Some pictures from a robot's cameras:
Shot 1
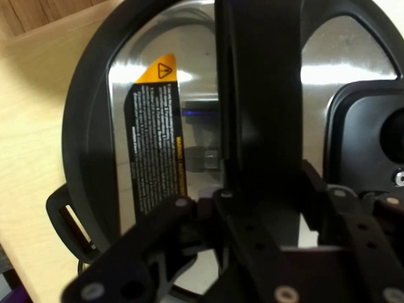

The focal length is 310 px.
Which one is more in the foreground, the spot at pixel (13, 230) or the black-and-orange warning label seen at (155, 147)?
The black-and-orange warning label seen at (155, 147).
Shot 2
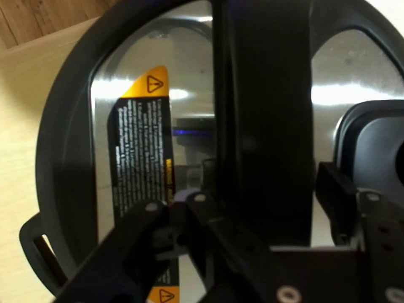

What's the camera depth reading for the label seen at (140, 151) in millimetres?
Approximately 168 millimetres.
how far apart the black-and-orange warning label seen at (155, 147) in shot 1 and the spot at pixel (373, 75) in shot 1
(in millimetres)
Approximately 144 millimetres.
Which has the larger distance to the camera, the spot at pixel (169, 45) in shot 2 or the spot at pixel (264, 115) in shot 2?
The spot at pixel (169, 45) in shot 2.
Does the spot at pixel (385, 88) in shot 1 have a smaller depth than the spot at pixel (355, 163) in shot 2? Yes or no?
No.
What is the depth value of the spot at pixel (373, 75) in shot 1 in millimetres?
Approximately 192 millimetres.
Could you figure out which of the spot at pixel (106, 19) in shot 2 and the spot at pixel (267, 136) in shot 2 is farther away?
The spot at pixel (106, 19) in shot 2.
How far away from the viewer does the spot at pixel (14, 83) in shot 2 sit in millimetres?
Approximately 449 millimetres.
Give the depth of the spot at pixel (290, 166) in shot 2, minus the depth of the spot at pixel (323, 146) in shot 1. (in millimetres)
-62 millimetres.
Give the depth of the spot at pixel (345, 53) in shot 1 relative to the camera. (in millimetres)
Approximately 188 millimetres.
